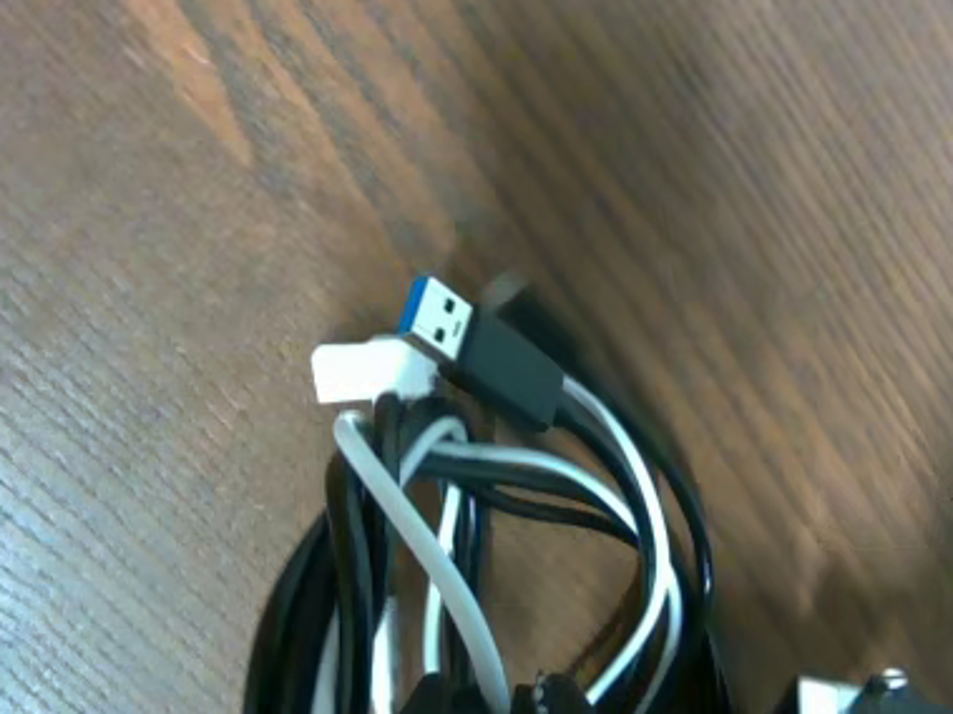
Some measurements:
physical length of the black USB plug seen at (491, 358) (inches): 1.7
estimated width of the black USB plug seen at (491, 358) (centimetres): 1.8
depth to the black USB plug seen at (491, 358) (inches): 7.3
